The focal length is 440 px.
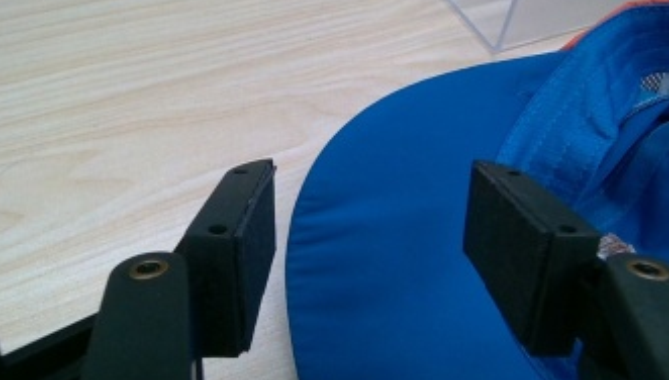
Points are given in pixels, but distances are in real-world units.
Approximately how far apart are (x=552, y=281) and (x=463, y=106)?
0.090 m

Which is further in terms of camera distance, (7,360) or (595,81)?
(595,81)

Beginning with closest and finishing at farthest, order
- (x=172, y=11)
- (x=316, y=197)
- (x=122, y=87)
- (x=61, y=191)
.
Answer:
1. (x=316, y=197)
2. (x=61, y=191)
3. (x=122, y=87)
4. (x=172, y=11)

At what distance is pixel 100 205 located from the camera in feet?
0.570

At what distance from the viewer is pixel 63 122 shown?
0.648ft

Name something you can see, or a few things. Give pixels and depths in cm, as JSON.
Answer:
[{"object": "blue cap", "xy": [401, 296], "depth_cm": 14.4}]

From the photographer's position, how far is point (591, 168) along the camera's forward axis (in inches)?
5.60

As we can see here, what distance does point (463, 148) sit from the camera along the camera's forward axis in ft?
0.501

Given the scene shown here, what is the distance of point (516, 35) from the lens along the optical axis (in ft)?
0.700

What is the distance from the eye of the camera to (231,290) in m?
0.077

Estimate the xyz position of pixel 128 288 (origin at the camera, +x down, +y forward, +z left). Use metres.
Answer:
(0.015, 0.067, 0.031)

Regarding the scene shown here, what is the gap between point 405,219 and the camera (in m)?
0.148

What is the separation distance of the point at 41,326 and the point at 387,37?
19.5 cm

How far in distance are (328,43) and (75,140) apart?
0.126 meters

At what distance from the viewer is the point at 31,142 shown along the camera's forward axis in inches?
7.53

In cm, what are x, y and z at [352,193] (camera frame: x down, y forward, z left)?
(0.1, 14.5, -0.6)

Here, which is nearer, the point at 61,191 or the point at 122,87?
the point at 61,191

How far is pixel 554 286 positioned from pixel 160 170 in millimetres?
156
